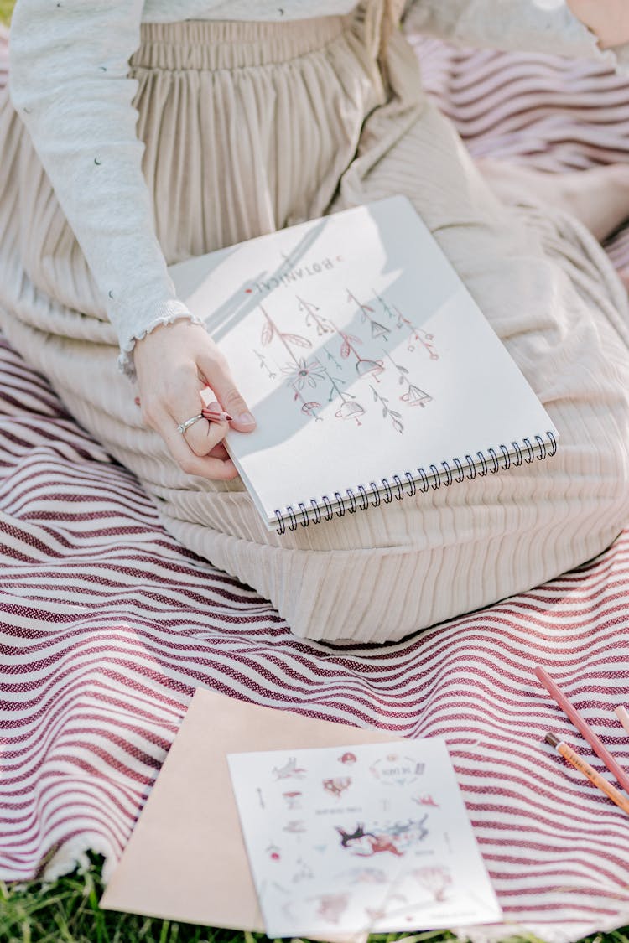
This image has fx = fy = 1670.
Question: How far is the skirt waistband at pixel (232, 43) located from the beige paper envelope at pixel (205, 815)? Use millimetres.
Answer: 651 mm.

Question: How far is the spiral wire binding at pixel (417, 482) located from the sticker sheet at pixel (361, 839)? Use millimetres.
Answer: 281 mm.

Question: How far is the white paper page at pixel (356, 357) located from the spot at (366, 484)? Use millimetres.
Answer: 129 mm.

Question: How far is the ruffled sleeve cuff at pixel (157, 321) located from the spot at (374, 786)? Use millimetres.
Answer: 386 mm.

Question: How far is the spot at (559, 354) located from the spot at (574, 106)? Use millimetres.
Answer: 576 mm.

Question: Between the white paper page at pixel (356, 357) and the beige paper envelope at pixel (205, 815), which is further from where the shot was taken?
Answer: The white paper page.

